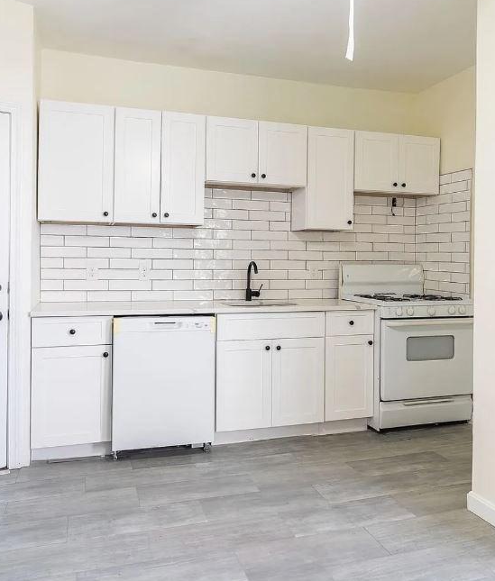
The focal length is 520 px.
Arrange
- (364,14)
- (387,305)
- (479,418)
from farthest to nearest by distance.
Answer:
1. (387,305)
2. (364,14)
3. (479,418)

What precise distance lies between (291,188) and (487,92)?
69.3 inches

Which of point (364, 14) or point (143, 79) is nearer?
point (364, 14)

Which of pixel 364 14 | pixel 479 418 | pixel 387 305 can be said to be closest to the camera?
pixel 479 418

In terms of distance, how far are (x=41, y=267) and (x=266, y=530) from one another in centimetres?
234

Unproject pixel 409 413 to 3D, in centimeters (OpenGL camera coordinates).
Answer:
(118, -90, -377)

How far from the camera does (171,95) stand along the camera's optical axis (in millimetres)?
3880

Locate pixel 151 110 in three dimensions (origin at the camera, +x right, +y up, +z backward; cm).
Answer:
(-68, 128, -363)

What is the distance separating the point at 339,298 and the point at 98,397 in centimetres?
207

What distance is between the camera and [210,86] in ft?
13.0

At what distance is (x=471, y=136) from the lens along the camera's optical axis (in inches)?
156

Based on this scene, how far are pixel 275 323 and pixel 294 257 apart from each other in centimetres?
87

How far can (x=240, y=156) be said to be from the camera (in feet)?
12.1

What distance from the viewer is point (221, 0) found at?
9.62 feet

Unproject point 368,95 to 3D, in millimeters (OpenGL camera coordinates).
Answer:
(1036, 1678, -4414)

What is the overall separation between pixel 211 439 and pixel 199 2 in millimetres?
2647

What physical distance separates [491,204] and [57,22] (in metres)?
2.76

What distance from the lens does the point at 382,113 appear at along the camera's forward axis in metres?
4.47

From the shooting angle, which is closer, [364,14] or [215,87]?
[364,14]

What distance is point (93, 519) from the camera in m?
2.43

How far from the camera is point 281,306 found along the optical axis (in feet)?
11.6

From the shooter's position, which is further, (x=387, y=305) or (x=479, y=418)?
(x=387, y=305)

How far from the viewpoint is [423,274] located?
4.49 metres
